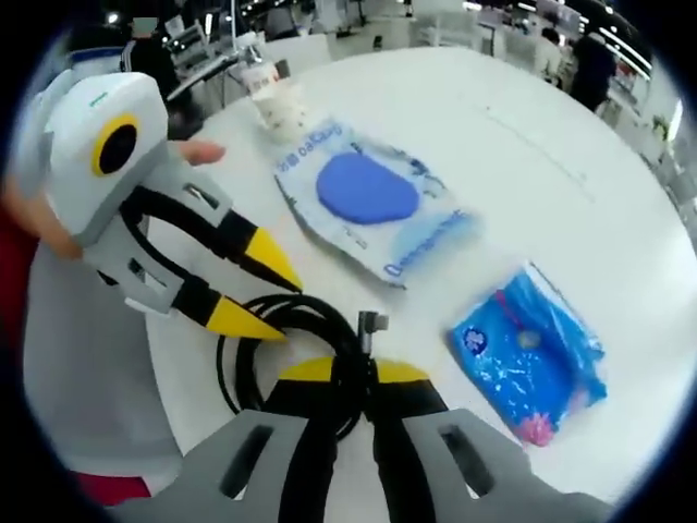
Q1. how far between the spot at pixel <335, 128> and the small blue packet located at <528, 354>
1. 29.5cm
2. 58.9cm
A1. 1

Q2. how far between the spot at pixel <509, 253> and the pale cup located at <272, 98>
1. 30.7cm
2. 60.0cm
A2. 1

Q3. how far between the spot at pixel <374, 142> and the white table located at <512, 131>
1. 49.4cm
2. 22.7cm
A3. 2

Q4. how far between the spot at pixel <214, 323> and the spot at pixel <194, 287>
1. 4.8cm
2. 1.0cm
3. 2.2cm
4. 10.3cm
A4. 3

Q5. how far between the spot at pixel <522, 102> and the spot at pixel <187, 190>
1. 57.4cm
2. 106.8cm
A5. 1

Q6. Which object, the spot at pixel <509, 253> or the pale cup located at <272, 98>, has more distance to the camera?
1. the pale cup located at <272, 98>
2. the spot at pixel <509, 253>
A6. 1

